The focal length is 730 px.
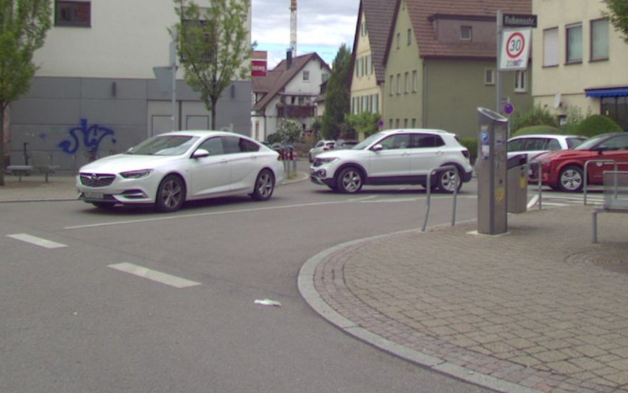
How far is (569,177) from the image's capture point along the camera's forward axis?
1906 cm

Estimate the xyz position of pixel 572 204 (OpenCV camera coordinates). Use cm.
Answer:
(563, 17, 1587)

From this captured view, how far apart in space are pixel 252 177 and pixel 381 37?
39.5m

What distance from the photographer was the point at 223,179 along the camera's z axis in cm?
1410

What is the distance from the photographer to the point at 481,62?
42.2m

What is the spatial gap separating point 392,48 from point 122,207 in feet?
123

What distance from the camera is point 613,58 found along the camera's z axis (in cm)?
2905

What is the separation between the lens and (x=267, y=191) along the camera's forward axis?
50.8ft

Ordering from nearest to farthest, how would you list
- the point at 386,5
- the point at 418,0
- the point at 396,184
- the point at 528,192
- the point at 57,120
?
the point at 396,184 < the point at 528,192 < the point at 57,120 < the point at 418,0 < the point at 386,5

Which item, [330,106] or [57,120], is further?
[330,106]

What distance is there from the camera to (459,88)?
139ft

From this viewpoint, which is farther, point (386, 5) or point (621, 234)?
point (386, 5)

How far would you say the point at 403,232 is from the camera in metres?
11.1

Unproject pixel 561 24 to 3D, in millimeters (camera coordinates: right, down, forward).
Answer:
(11235, -7569, 32267)

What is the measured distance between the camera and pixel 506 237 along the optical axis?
1022 centimetres

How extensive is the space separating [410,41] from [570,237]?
36.0 m

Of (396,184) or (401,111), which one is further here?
(401,111)

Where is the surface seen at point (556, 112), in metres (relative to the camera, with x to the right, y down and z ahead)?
(11.11, -3.72, 32.89)

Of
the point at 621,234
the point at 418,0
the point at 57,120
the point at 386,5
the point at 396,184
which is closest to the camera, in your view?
the point at 621,234

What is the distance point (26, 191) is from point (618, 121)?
22393 millimetres

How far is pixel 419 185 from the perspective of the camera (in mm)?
17922

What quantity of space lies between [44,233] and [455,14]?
3763 cm

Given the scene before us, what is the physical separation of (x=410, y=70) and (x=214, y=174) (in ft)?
105
